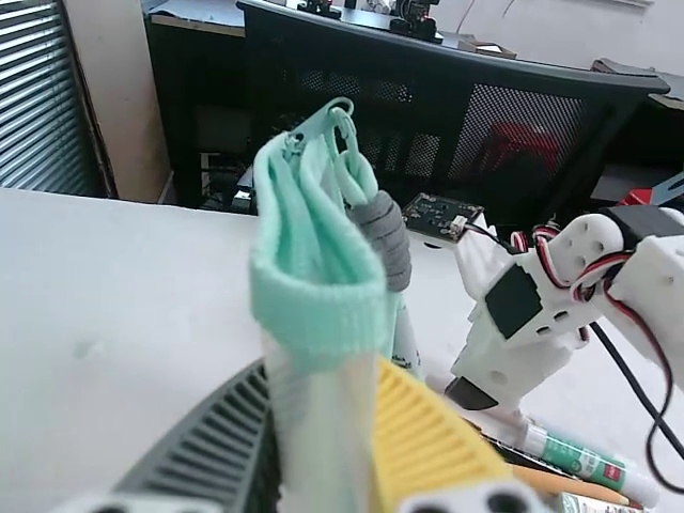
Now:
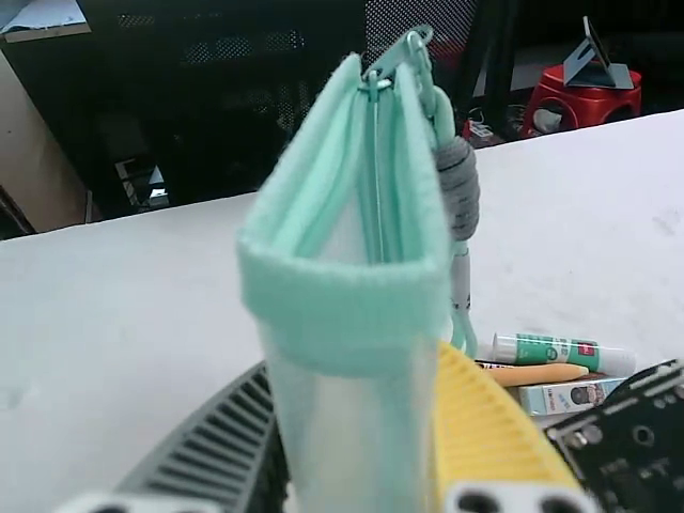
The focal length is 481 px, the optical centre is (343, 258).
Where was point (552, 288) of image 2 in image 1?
[592, 401]
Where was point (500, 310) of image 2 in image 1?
[536, 406]
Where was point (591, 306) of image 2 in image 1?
[627, 431]
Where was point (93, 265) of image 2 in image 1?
[172, 241]
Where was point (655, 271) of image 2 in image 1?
out of view
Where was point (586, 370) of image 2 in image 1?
[607, 491]
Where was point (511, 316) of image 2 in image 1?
[545, 415]
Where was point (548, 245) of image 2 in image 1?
[599, 358]
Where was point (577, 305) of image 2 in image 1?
[614, 426]
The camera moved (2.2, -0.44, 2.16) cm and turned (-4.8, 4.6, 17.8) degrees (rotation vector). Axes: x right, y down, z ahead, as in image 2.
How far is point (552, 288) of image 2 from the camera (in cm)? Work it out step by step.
Match in image 1: (592, 401)
Lens distortion: small
Without the rotation = (592, 401) rotated by (4.8, -4.6, -17.8) degrees = (566, 282)
Disparity in x = 566 − 552 = 14 px
Pixels from centre = 566 − 343 = 223 px
Depth = (focal length × move right − pixels from centre × move ahead) / disparity = (481 × 2.2 − 223 × 2.16) / 14 = (1058.2 − 481.68) / 14 = 576.52 / 14 = 41.2 cm
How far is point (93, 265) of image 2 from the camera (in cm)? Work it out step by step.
Match in image 1: (172, 241)
Lens distortion: small
Without the rotation = (172, 241) rotated by (4.8, -4.6, -17.8) degrees = (124, 261)
Disparity in x = 124 − 93 = 31 px
Pixels from centre = 124 − 343 = -219 px
Depth = (focal length × move right − pixels from centre × move ahead) / disparity = (481 × 2.2 − (-219) × 2.16) / 31 = (1058.2 − (-473.04)) / 31 = 1531.24 / 31 = 49.4 cm
